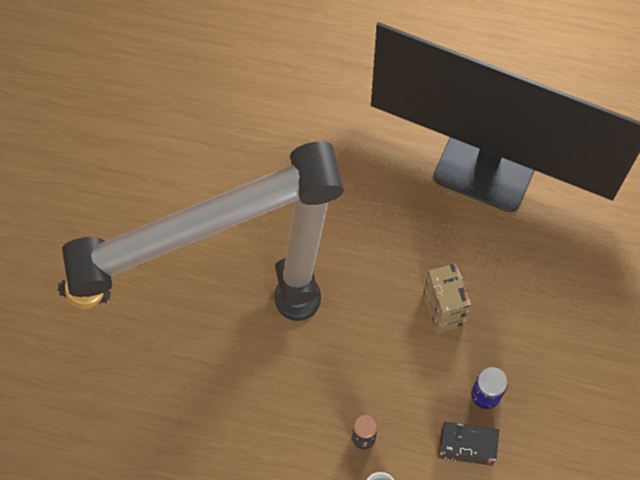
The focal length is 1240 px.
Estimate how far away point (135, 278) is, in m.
2.925
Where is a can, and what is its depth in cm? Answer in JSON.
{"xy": [364, 431], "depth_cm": 265.7}
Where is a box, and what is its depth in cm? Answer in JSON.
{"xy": [468, 443], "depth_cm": 270.3}
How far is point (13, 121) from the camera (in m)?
3.073
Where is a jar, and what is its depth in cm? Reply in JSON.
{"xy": [489, 388], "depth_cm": 269.5}
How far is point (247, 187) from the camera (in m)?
2.255
